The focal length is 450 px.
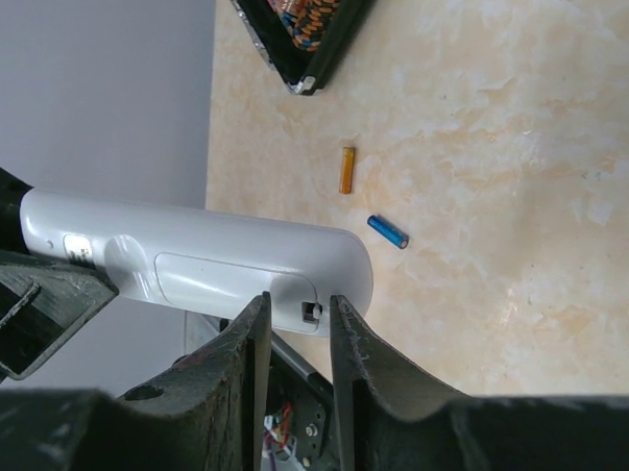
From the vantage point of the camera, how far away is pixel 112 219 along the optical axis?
165 millimetres

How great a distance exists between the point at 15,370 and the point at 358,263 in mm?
162

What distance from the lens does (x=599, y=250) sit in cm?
25.8

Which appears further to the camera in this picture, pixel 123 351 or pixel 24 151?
pixel 123 351

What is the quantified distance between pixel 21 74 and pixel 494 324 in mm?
613

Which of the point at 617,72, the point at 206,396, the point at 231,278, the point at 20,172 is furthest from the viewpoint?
the point at 20,172

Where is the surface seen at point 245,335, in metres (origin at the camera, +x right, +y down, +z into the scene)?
(-0.016, 0.023, 0.104)

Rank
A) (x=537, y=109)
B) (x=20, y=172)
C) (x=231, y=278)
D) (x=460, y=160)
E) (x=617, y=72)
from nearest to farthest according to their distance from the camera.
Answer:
1. (x=231, y=278)
2. (x=617, y=72)
3. (x=537, y=109)
4. (x=460, y=160)
5. (x=20, y=172)

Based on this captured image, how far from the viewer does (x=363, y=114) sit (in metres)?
0.41

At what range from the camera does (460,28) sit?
0.32m

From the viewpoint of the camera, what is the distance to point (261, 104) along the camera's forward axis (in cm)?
54.4

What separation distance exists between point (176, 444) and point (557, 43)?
0.30 meters

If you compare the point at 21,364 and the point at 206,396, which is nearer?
the point at 206,396

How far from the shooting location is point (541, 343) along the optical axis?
290mm

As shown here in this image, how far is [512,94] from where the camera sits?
0.29m

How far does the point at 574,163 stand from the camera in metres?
0.27

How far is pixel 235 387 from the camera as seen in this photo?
0.08 m

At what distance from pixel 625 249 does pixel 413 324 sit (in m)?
0.17

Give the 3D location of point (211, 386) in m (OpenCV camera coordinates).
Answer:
(-0.017, 0.025, 0.075)

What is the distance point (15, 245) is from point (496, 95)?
0.972 feet

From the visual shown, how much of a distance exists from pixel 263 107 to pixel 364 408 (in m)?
0.51

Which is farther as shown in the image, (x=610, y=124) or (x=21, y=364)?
(x=610, y=124)

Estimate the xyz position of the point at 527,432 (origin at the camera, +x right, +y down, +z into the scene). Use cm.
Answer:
(1.6, 1.4, 3.3)
